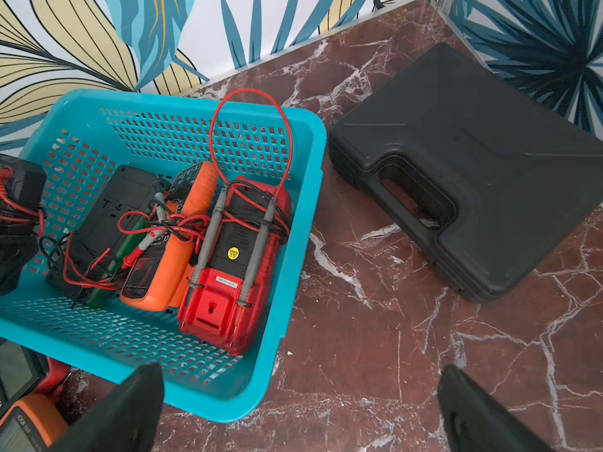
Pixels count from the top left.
After spinning the image half a turn, is the basket at (x=102, y=131) on the left-hand side? No
Which vertical edge of the picture, left or right, is furthest from the black case at (x=504, y=171)? Left
Should a planner that only sees the left half of the picture be able to grasp the orange multimeter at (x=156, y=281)? Yes
Would taping a card over the right half of the image leave the orange multimeter mostly uncovered? Yes
